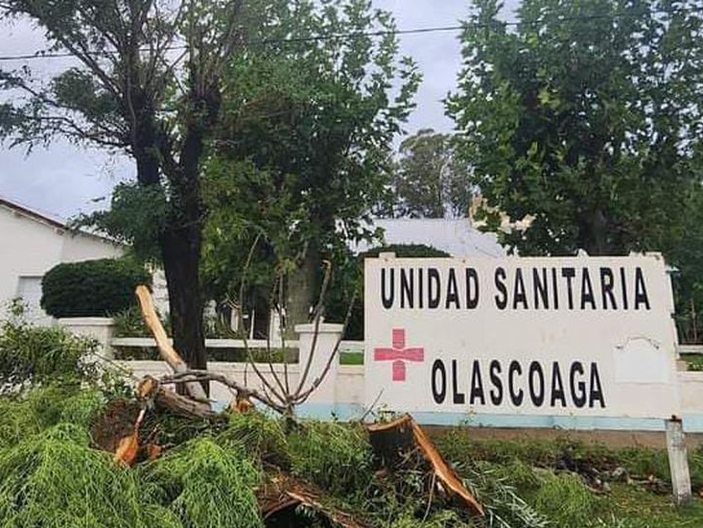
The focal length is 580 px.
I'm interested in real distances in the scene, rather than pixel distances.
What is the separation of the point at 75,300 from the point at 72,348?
6.95 m

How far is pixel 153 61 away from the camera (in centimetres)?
667

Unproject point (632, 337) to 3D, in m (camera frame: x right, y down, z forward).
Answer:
(2.04, 0.53, 4.14)

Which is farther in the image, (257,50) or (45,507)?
(257,50)

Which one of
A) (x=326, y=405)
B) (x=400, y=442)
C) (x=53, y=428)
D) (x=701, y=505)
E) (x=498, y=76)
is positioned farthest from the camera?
(x=498, y=76)

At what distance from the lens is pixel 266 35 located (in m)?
8.28

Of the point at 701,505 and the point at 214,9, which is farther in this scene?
the point at 214,9

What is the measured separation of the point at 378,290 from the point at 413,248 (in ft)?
27.5

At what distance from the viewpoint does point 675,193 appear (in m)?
7.67

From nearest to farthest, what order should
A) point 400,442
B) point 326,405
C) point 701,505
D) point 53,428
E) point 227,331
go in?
1. point 53,428
2. point 400,442
3. point 701,505
4. point 326,405
5. point 227,331

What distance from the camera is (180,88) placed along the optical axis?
267 inches

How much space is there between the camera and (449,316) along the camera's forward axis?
440cm

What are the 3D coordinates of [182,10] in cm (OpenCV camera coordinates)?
(-195, -293, 668)

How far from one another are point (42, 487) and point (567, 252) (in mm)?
6992

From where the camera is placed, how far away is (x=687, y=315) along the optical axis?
45.5ft

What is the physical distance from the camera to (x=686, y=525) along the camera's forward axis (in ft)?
11.2

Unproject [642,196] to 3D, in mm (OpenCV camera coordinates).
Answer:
(3807, -885, 7473)

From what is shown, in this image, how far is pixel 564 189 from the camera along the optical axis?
7406 mm

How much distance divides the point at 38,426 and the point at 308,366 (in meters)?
1.89

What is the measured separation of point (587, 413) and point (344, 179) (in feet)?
22.5

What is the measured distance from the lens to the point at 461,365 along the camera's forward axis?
4.28 meters

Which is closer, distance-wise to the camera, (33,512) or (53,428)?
(33,512)

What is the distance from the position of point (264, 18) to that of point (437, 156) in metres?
24.0
